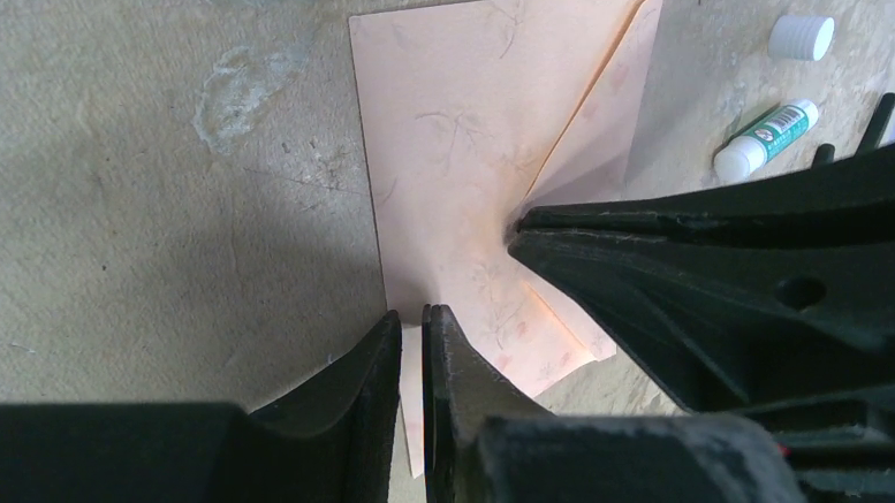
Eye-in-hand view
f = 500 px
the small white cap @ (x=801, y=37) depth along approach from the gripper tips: 0.143 m
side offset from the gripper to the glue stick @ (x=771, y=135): Right by 0.174 m
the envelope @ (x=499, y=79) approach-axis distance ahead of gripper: 0.047 m
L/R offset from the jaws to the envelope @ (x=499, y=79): Right by 0.024 m
